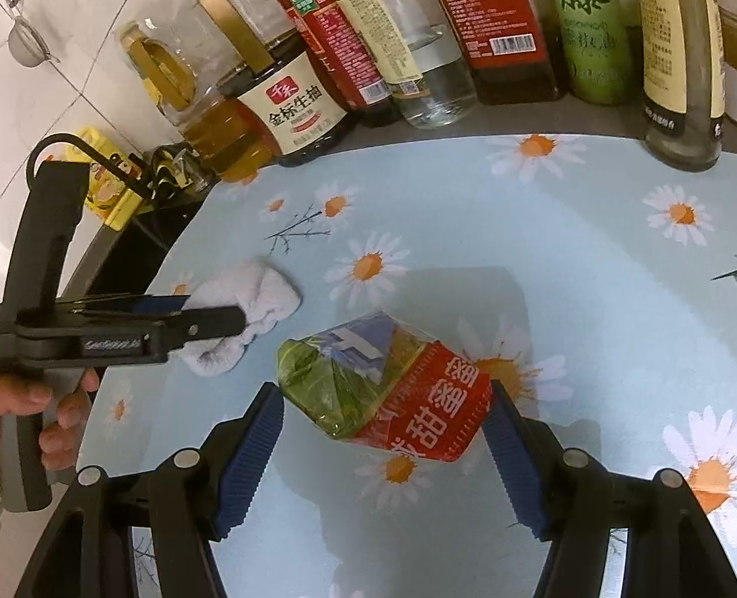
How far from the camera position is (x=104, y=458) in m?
0.259

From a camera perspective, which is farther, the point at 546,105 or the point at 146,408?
the point at 146,408

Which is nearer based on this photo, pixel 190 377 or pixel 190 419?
pixel 190 419

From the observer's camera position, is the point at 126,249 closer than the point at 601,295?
No

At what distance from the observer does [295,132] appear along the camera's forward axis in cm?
29.5

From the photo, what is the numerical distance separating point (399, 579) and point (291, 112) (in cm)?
33.2

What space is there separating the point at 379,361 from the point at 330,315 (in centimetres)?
9.8

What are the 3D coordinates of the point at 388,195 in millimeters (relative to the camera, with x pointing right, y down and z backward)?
(14, -71, -238)

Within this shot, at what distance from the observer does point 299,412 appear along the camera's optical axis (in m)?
0.181

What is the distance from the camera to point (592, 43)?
0.151 m

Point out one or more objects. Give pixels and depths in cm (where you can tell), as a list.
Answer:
- white tiled wall (3, 105)
- crumpled snack wrapper (383, 385): 10.5 cm

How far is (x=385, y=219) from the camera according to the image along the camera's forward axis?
226mm

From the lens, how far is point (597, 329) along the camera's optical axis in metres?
0.128

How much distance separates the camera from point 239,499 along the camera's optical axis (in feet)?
0.245

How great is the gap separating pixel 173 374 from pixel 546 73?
0.367m

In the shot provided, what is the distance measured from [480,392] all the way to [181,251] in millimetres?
375

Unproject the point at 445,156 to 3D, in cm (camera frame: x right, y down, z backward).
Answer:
(5.3, -10.0, -23.2)

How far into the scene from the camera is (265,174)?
362mm
